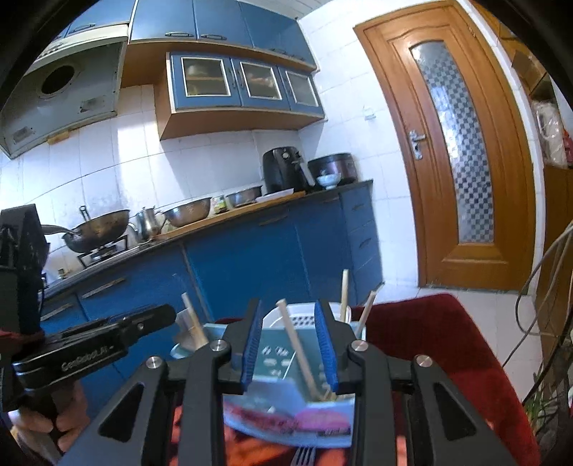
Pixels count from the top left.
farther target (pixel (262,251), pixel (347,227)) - pixel (347,227)
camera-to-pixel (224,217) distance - 0.705 m
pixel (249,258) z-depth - 0.794 m
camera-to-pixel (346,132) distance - 1.378 m
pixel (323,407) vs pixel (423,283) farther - pixel (423,283)
